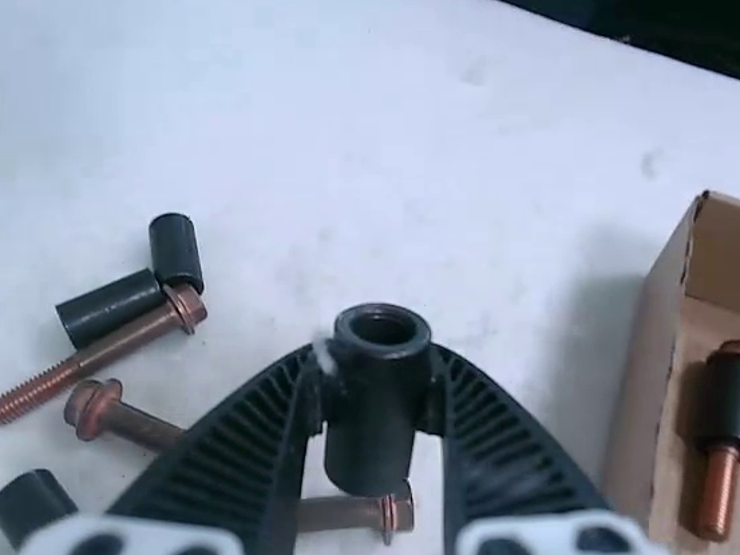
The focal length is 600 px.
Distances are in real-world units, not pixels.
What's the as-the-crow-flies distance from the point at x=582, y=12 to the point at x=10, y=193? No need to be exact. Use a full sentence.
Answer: The direct distance between the point at x=582, y=12 and the point at x=10, y=193 works out to 379mm.
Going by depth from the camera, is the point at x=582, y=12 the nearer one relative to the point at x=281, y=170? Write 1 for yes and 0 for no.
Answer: 0
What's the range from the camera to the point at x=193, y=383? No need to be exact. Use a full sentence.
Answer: From where the picture was taken, the point at x=193, y=383 is about 214mm away.
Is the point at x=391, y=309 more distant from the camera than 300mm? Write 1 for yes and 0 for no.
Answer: 0
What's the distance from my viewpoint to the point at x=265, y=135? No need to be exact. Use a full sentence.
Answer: Looking through the camera, the point at x=265, y=135 is about 302mm away.
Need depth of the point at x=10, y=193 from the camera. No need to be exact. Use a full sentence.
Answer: The point at x=10, y=193 has a depth from the camera of 268mm.
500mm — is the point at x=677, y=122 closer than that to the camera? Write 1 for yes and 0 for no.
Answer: 1
